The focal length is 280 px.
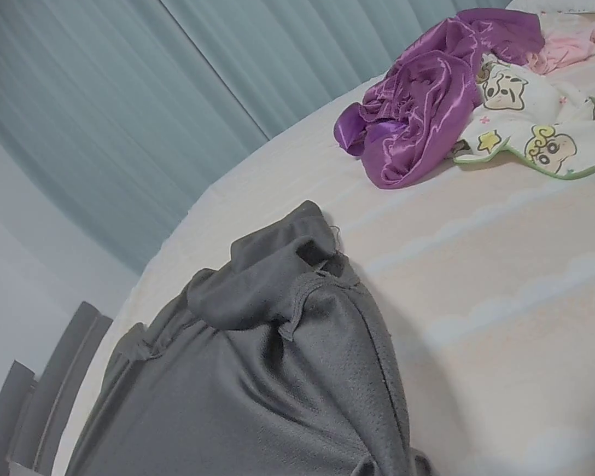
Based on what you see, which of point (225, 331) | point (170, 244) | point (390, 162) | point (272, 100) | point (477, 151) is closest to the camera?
point (477, 151)

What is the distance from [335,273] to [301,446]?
11.4 centimetres

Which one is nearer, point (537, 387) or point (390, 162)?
point (537, 387)

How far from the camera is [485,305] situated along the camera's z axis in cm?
12.3

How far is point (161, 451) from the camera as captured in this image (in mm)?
195

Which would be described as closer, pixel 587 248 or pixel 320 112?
pixel 587 248

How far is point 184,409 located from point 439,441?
0.697 feet

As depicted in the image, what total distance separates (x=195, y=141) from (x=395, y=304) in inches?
72.75

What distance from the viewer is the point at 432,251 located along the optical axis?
179mm

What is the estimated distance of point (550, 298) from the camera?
0.10 metres

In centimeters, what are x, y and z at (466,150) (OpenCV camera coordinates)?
(15.1, -9.0, 23.5)

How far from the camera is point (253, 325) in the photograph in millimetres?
215

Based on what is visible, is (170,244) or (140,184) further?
(140,184)

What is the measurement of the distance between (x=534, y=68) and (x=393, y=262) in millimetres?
378

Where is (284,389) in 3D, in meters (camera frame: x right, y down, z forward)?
(-0.011, 0.086, 0.151)

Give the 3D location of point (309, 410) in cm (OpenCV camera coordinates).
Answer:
(0.2, 8.7, 13.0)

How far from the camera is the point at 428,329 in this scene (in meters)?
0.14

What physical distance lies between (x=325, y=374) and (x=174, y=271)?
1.987 ft

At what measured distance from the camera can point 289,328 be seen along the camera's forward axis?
0.573 feet

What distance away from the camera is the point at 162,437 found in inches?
8.21

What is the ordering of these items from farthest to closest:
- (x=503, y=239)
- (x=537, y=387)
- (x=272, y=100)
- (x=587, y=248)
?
(x=272, y=100)
(x=503, y=239)
(x=587, y=248)
(x=537, y=387)

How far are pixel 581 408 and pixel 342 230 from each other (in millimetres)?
240

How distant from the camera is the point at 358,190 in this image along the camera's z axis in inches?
12.77
